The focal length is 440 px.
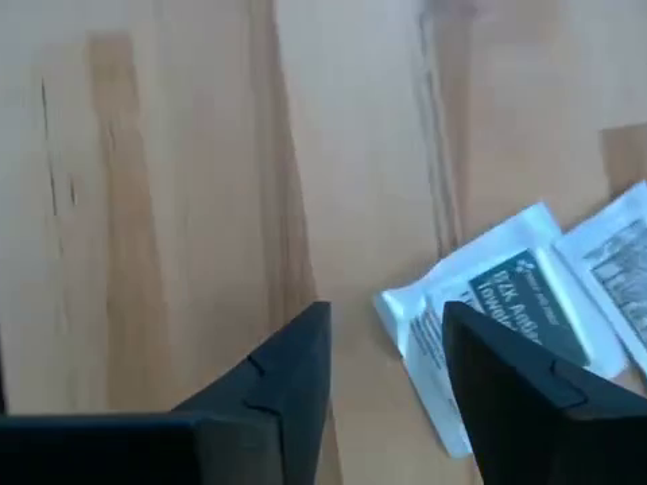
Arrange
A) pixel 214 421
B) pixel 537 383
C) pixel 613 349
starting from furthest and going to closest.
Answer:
pixel 613 349, pixel 537 383, pixel 214 421

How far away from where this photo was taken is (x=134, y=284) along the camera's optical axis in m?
0.137

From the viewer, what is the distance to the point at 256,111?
0.135 meters

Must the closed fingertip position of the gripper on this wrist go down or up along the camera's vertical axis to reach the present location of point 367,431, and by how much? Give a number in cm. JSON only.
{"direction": "down", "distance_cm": 4.0}

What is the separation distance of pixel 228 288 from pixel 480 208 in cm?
8.1

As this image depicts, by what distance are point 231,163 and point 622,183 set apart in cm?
12.0

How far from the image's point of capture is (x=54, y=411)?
13.8 centimetres

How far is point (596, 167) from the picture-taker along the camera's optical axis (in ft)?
0.421

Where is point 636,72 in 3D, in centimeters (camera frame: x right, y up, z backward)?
(9.7, 5.3, -12.7)

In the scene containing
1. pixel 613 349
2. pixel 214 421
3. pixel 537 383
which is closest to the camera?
pixel 214 421

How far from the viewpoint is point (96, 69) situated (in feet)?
0.452

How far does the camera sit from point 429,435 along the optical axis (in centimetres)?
13.3

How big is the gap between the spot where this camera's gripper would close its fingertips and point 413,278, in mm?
28

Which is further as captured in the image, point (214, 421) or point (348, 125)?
point (348, 125)

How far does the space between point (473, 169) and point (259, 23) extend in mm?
79

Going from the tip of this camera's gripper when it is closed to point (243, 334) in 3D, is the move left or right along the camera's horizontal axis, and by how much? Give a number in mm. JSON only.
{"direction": "left", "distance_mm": 42}

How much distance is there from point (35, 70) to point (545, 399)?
0.162m

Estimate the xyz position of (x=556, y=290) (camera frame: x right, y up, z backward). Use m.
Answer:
(0.071, -0.015, -0.128)

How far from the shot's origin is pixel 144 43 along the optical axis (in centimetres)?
13.7

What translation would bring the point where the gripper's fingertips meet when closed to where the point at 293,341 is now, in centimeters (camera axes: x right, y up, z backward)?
(-2.3, 0.0, 2.6)

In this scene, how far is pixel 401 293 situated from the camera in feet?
0.423

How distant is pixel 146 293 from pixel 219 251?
2.6 cm

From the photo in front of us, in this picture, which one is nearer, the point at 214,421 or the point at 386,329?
the point at 214,421

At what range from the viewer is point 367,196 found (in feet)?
0.444

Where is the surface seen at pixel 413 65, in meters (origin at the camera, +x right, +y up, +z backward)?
(0.028, 0.055, -0.134)

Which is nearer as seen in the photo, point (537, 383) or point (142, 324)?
point (537, 383)

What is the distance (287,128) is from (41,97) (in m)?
0.076
